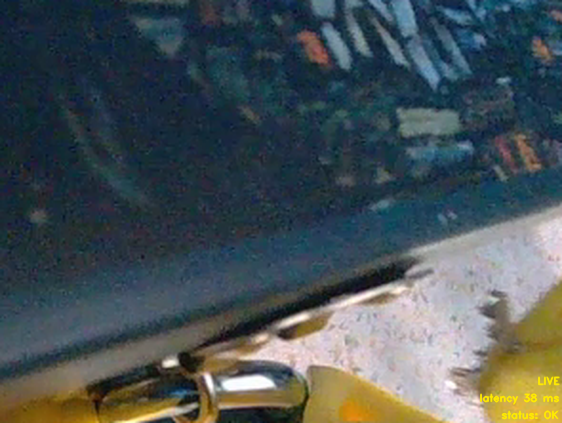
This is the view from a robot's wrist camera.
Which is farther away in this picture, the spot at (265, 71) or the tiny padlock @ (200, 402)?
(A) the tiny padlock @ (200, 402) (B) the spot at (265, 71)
(A)
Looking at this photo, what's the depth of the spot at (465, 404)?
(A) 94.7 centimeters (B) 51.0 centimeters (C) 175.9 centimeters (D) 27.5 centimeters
(D)
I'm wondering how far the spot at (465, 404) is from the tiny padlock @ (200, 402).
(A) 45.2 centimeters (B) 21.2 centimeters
(B)
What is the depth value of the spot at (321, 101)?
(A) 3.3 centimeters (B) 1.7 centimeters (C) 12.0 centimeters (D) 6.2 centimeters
(D)
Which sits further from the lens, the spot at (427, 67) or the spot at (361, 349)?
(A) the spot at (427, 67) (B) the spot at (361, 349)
(B)
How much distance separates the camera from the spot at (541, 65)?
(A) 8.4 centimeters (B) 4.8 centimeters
(A)
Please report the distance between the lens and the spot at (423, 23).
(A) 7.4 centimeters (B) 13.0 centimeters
(A)
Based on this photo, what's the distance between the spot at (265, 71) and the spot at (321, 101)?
0.5 centimeters
